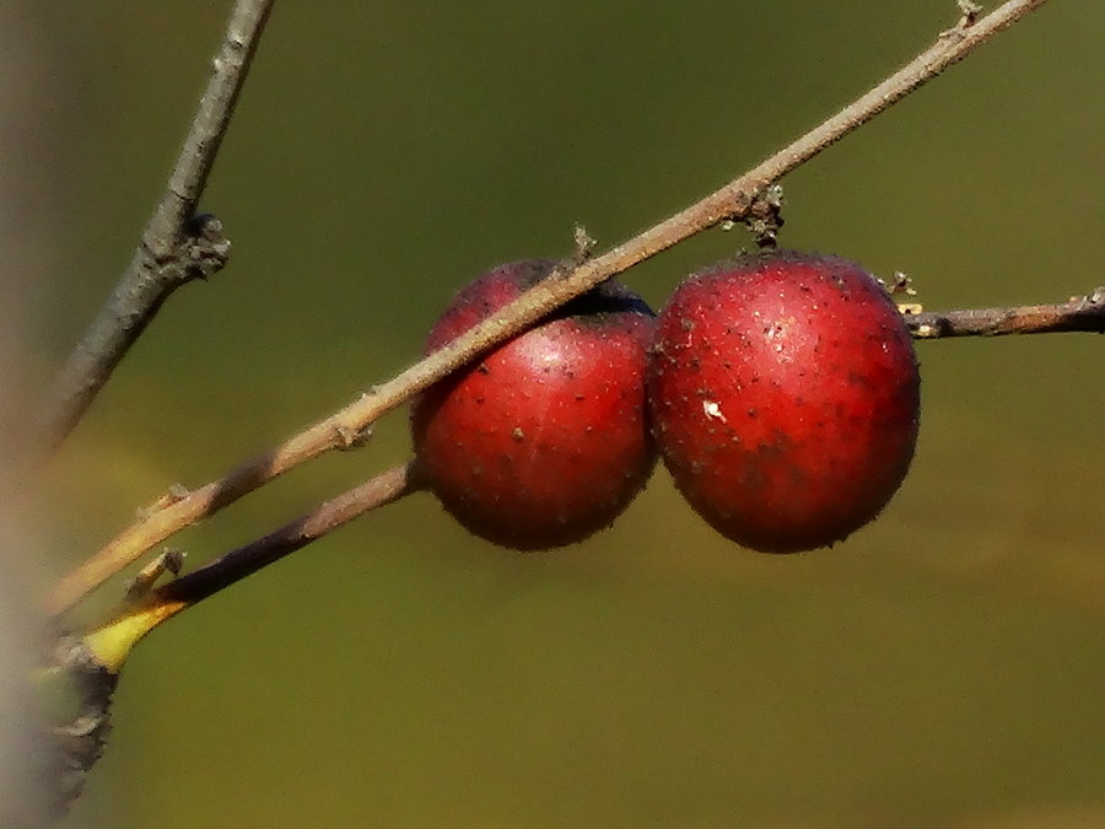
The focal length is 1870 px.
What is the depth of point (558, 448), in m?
0.084
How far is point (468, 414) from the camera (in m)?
0.084
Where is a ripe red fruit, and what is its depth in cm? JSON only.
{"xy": [783, 397], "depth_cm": 8.2}
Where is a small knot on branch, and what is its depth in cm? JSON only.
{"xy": [204, 247], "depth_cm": 8.0}
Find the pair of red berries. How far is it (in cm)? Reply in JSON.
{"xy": [680, 388], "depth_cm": 8.3}
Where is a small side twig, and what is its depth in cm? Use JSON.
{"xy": [281, 543], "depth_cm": 8.1}
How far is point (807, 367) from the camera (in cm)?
8.2
